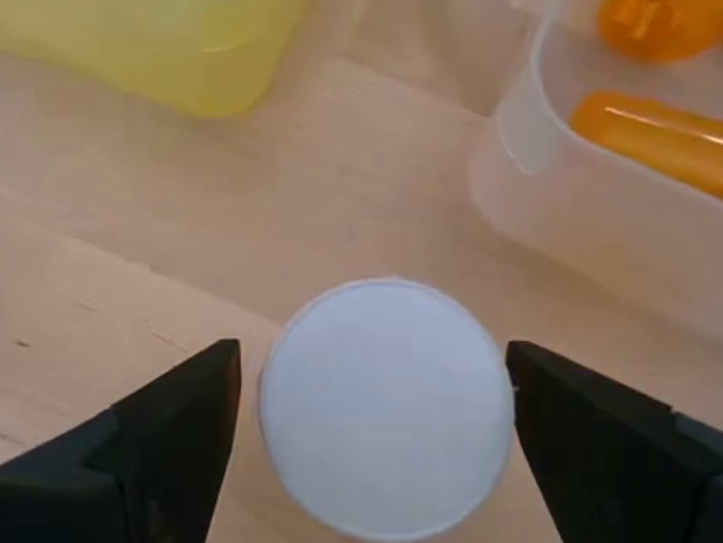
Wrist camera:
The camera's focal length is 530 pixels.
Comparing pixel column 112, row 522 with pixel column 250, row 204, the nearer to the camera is pixel column 112, row 522.
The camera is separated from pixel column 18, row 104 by 6 inches.
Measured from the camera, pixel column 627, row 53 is 8 inches away.
